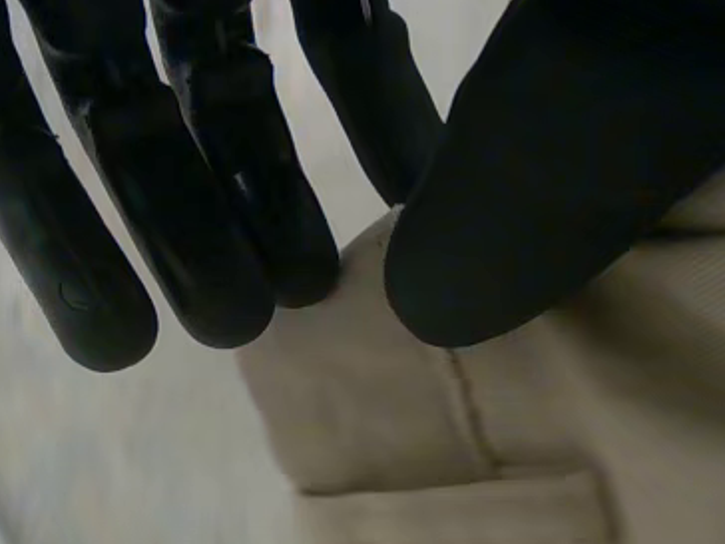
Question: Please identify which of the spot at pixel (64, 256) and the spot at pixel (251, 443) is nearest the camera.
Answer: The spot at pixel (64, 256)

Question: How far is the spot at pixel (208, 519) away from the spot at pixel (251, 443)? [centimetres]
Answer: 6 cm

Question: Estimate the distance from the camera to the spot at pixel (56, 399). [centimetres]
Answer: 54 cm

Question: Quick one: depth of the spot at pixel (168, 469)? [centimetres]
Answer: 51 cm

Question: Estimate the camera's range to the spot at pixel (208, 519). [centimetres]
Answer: 49 cm

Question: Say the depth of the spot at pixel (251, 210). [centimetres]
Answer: 13 cm

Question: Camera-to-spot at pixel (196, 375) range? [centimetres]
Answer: 53 cm

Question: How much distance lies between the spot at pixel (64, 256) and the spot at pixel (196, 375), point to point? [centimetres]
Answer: 43 cm

